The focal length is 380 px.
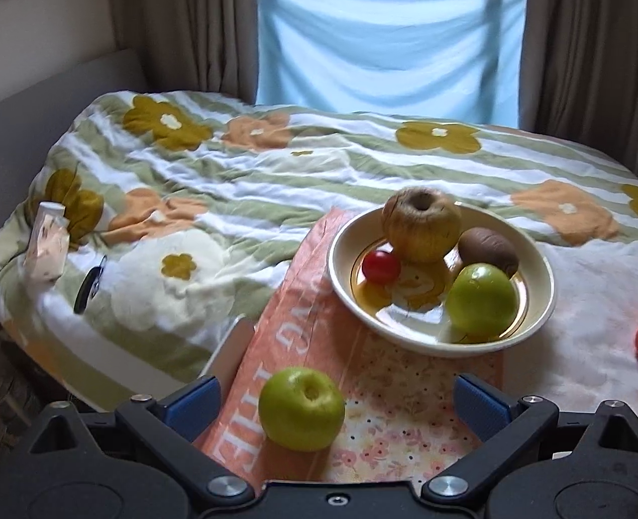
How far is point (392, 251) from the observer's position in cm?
35.4

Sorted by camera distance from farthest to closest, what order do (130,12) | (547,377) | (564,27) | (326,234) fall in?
(130,12)
(564,27)
(326,234)
(547,377)

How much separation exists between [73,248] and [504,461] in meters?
0.950

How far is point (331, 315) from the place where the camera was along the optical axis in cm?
30.7

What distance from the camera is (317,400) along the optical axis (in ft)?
0.664

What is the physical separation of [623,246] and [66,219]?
134.5cm

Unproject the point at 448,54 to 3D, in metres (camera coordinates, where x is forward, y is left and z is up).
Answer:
(1.326, -0.520, 0.865)

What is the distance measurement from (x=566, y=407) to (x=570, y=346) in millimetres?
62

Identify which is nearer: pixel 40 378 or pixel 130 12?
pixel 40 378

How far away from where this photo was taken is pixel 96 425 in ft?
0.267

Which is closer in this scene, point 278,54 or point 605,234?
point 605,234

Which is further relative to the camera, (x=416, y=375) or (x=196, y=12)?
(x=196, y=12)

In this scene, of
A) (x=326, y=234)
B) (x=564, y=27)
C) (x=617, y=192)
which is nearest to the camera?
(x=326, y=234)

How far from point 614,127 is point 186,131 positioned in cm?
164.6

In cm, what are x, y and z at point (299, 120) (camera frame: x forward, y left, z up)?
(117.8, 6.8, 45.7)

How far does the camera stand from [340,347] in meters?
0.280

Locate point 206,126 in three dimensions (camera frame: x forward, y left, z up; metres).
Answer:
(1.212, 0.392, 0.467)

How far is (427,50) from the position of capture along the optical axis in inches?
52.55

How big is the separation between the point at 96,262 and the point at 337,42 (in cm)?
126.8

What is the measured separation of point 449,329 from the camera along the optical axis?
0.276 m

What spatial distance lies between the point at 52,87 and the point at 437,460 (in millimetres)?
1414

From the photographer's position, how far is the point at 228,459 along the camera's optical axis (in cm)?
20.4

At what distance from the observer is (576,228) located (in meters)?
0.699
